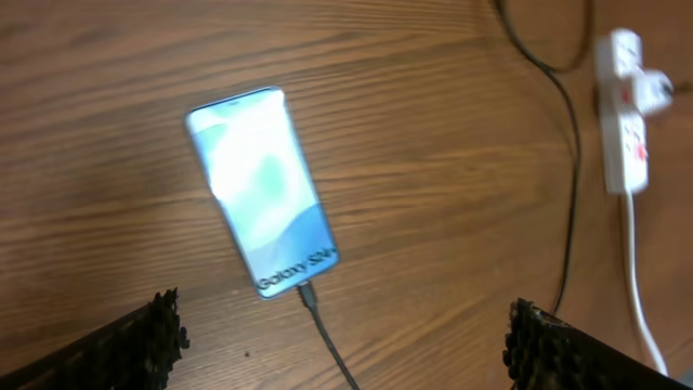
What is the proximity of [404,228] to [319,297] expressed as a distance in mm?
104

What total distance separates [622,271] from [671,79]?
30.7cm

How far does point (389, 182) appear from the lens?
33.5cm

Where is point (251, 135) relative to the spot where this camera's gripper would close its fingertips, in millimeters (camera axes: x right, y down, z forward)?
(-73, -80, 176)

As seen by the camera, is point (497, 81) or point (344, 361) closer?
point (344, 361)

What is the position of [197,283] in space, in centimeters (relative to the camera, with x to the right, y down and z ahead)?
(-11.4, 6.7, 26.8)

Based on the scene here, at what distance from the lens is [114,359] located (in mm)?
70

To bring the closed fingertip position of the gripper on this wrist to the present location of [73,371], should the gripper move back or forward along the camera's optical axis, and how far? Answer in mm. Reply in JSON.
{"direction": "back", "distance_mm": 35}

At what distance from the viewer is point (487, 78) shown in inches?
15.01

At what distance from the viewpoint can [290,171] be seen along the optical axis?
0.286 metres

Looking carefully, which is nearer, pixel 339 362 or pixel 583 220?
pixel 339 362

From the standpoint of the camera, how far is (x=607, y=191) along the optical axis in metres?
0.481

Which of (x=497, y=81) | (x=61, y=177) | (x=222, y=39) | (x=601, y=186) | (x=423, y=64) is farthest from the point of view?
(x=601, y=186)

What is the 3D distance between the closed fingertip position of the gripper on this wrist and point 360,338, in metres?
0.254

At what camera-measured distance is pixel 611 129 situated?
1.504 ft

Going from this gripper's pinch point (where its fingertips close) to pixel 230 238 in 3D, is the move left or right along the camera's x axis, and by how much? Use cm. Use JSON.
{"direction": "left", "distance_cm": 9.1}

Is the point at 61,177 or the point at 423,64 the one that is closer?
the point at 61,177

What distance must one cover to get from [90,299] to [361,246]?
209mm

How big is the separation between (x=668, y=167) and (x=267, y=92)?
2.059ft

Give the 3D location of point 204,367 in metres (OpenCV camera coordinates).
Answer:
(-0.112, 0.134, 0.273)

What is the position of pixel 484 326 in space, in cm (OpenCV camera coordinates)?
(15.5, 14.8, 39.6)

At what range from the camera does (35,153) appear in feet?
0.734

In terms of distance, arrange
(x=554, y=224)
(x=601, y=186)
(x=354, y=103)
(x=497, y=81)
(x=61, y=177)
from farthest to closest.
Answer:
1. (x=601, y=186)
2. (x=554, y=224)
3. (x=497, y=81)
4. (x=354, y=103)
5. (x=61, y=177)

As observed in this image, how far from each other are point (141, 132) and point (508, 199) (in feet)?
1.208

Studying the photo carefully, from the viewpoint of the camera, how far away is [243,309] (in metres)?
0.283

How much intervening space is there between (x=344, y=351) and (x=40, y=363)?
0.955ft

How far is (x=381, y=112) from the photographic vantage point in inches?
12.91
